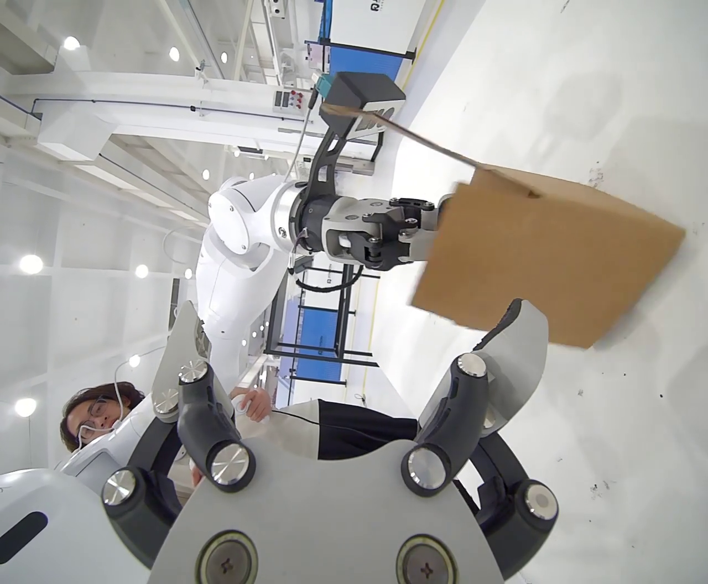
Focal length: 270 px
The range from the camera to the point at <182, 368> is 87 mm.
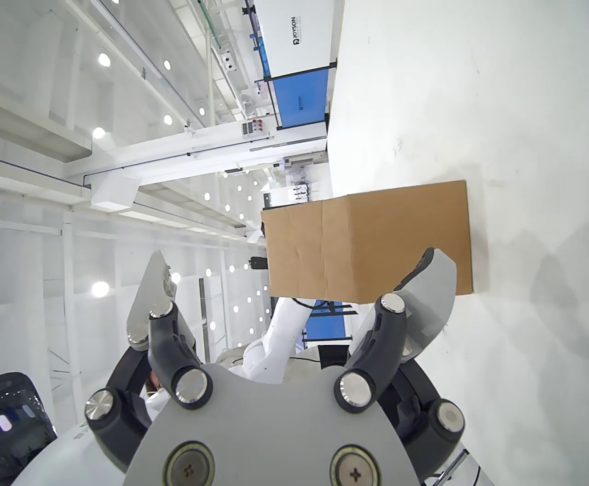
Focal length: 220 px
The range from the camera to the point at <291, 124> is 3487 mm.
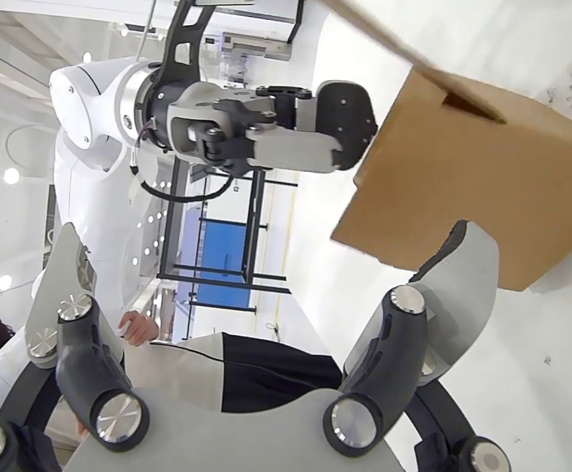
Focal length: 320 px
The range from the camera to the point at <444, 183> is 136 mm.
